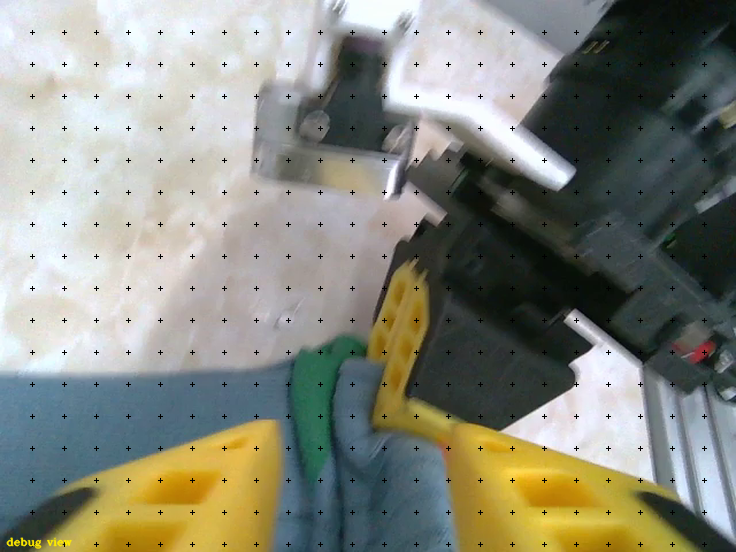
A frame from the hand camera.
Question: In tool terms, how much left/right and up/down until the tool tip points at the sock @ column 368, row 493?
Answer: Right by 0.2 centimeters and down by 5.8 centimeters.

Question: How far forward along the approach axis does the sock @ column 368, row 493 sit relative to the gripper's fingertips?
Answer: Approximately 3.5 centimeters.

